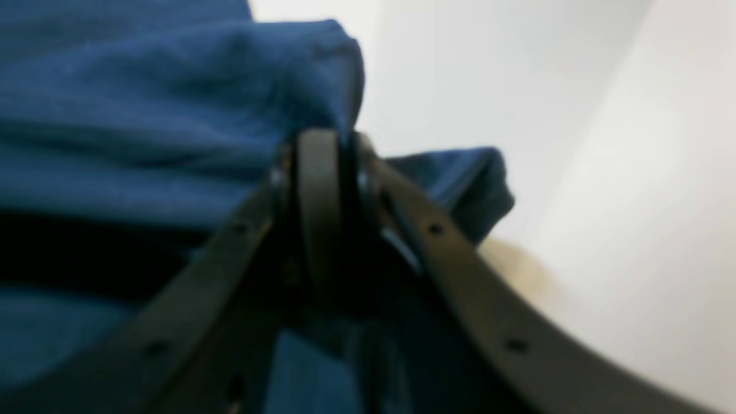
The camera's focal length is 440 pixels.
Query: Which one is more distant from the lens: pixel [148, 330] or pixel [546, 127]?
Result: From the camera's viewpoint, the farther of pixel [148, 330] and pixel [546, 127] is pixel [546, 127].
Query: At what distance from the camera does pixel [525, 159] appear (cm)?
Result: From the viewpoint of this photo, pixel [525, 159] is 19.3 centimeters away.
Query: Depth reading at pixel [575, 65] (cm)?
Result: The depth of pixel [575, 65] is 21.1 centimeters.
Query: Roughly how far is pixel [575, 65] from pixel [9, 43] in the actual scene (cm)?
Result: Pixel [575, 65] and pixel [9, 43] sit about 23.8 centimeters from each other.
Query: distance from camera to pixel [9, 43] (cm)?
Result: From the lens, pixel [9, 43] is about 14.9 centimeters away.
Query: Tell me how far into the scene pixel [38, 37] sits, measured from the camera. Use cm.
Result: Seen from the camera, pixel [38, 37] lies at a depth of 15.2 centimeters.
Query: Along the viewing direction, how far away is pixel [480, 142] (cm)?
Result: The estimated depth of pixel [480, 142] from the camera is 19.1 centimeters.
